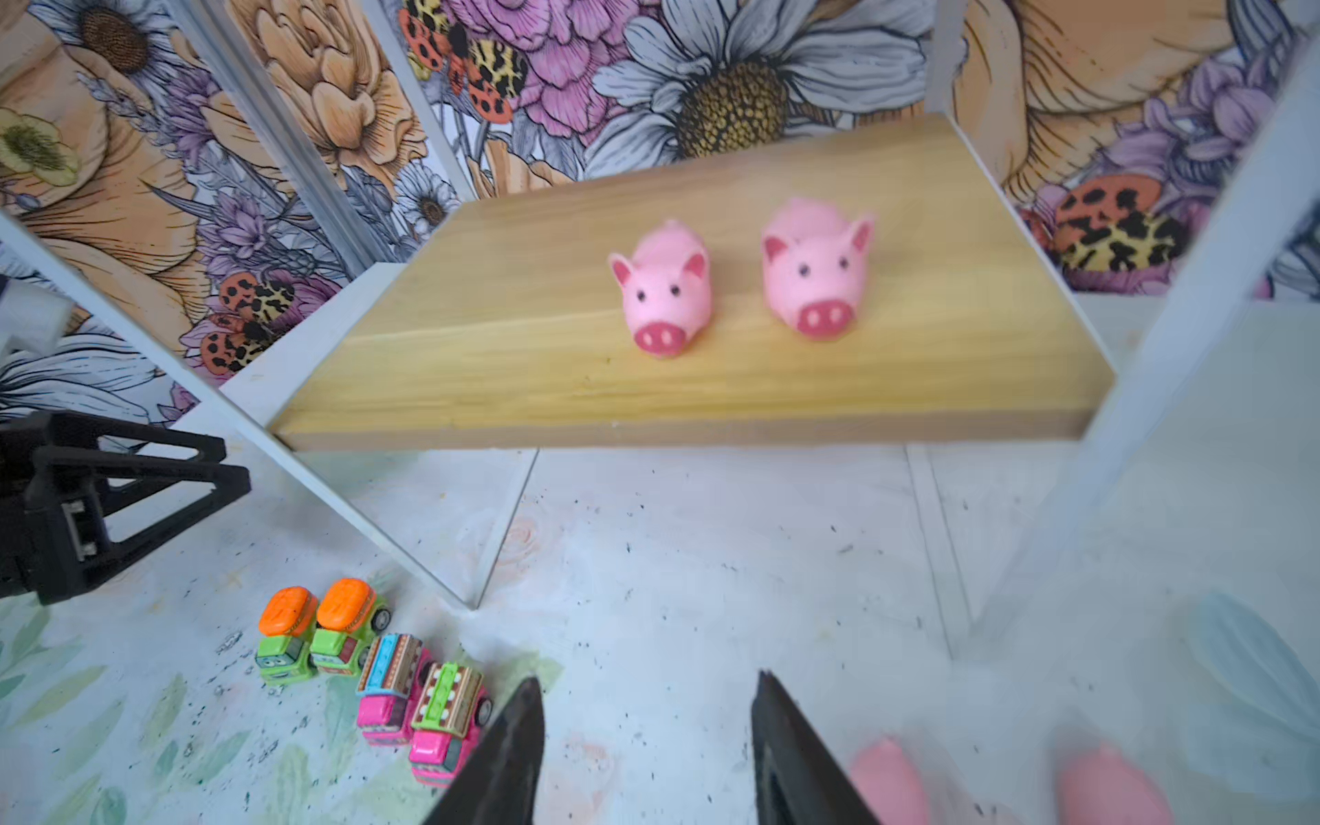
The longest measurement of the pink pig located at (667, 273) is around 4.0 cm.
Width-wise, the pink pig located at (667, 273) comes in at 2.9 cm.
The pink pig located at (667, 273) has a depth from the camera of 14.6 cm.
